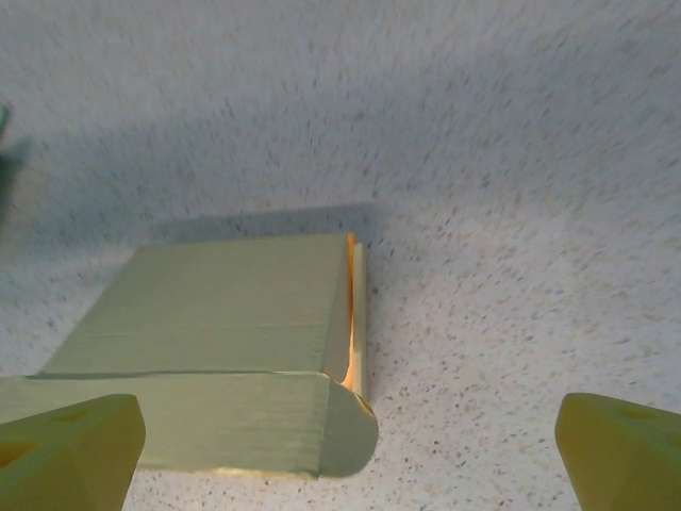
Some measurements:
* **the surface at [369, 300] depth estimate:** 27.8 cm
* **depth to the surface at [223, 229]:** 30.8 cm
* **distance from camera to the surface at [563, 230]:** 26.2 cm
* **the surface at [494, 358] depth from viewpoint:** 25.5 cm
* **the surface at [45, 210] vs the surface at [591, 81] closest:** the surface at [591, 81]
* **the surface at [531, 50] camera depth:** 28.9 cm
